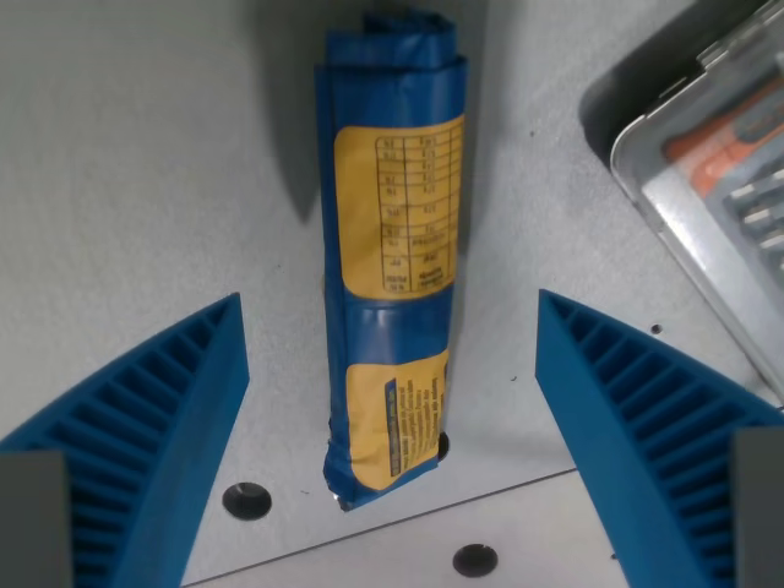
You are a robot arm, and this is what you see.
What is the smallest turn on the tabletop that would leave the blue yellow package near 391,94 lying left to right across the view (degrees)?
89
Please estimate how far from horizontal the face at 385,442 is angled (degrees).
13
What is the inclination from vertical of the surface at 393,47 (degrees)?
72
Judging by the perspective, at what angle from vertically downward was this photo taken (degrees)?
27
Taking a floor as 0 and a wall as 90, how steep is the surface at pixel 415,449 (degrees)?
35
